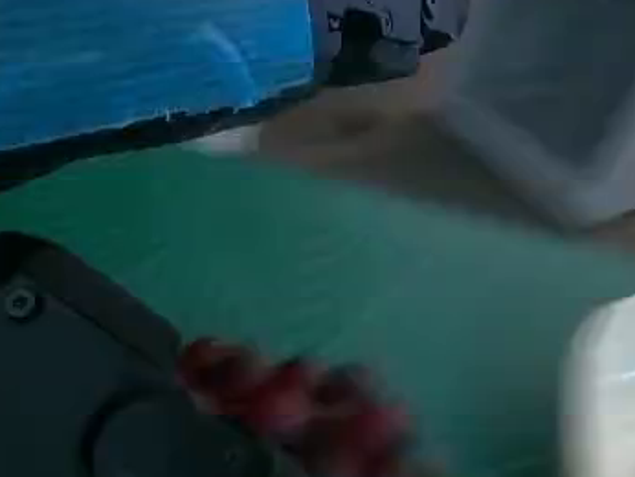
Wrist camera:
Guess how far the blurred grapes @ x=329, y=441 is from the lens. Answer: The depth is 20.7 cm.
Depth order question: does the spot at pixel x=83, y=354 come after the spot at pixel x=0, y=208 going away from the camera? Write 1 for yes and 0 for no. Answer: 0
please estimate depth for the spot at pixel x=224, y=239 Answer: 35.4 cm.
how far away is the spot at pixel x=224, y=290 from the camera in this shot Answer: 32.6 cm from the camera.
